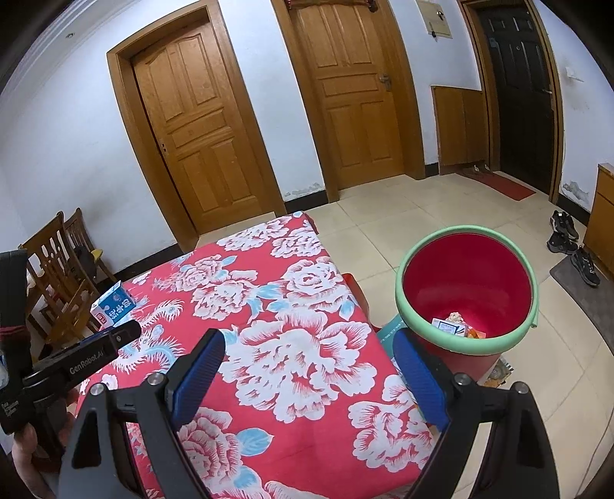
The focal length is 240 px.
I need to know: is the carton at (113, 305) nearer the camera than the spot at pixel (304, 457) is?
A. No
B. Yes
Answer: A
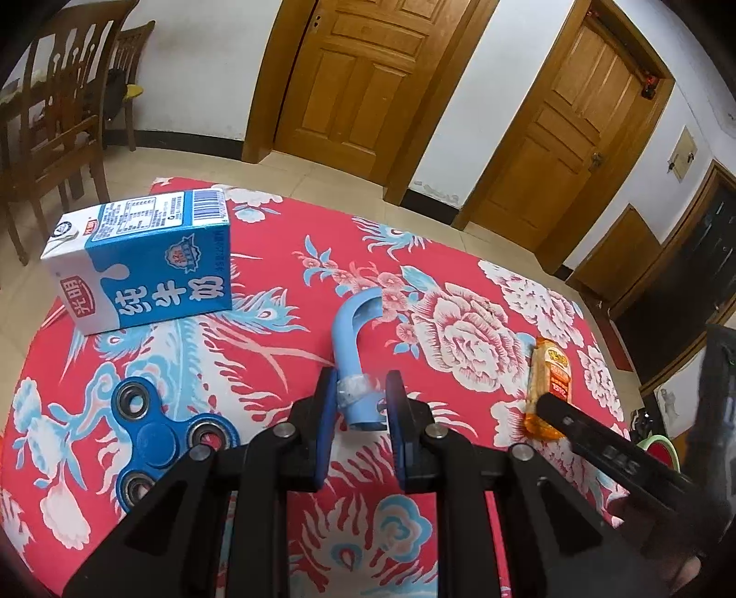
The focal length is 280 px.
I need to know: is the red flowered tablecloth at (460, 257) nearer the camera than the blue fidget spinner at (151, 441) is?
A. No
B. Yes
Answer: A
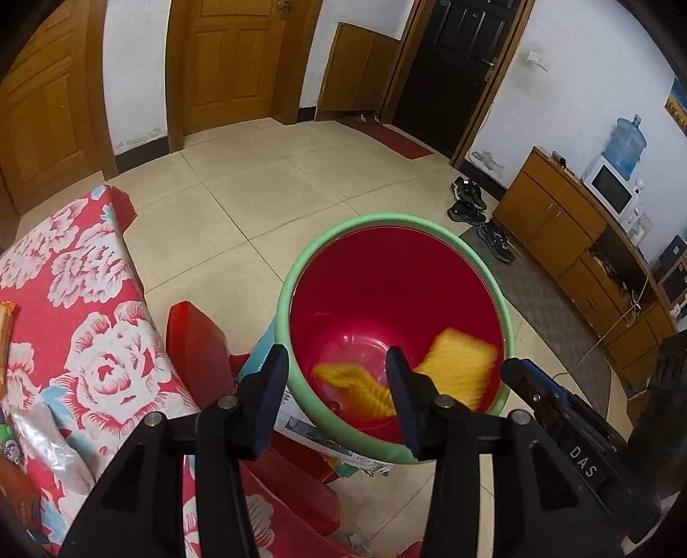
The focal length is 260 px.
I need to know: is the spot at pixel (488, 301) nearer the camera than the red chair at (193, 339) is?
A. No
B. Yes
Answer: A
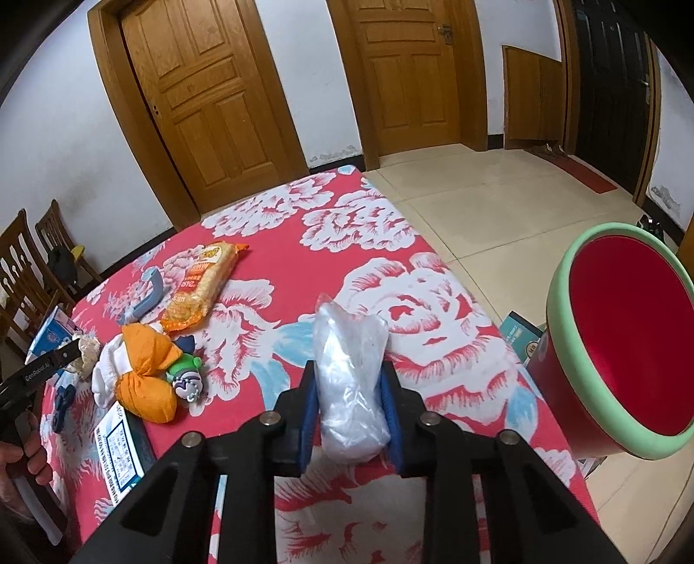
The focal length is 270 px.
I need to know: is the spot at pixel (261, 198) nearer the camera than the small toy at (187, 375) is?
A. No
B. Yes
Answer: A
